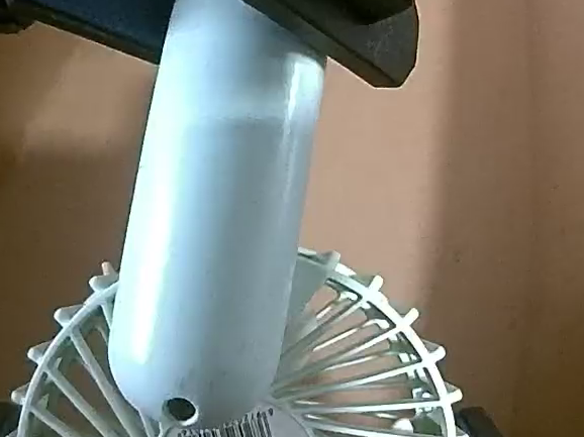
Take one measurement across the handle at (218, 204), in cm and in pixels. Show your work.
Real size ≈ 2.1 cm
Edges: (135, 190), (300, 218)
Size in pixels = sqrt((300 - 135)^2 + (218 - 190)^2) = 167 px
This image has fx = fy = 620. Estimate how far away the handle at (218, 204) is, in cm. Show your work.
Depth = focal length * real size / size in pixels = 620 * 2.1 / 167 = 7.8 cm
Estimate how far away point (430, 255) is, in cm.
21.8
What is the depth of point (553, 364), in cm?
17.2
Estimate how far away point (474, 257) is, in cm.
21.6
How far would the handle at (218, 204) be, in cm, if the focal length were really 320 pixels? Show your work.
Depth = focal length * real size / size in pixels = 320 * 2.1 / 167 = 4.0 cm
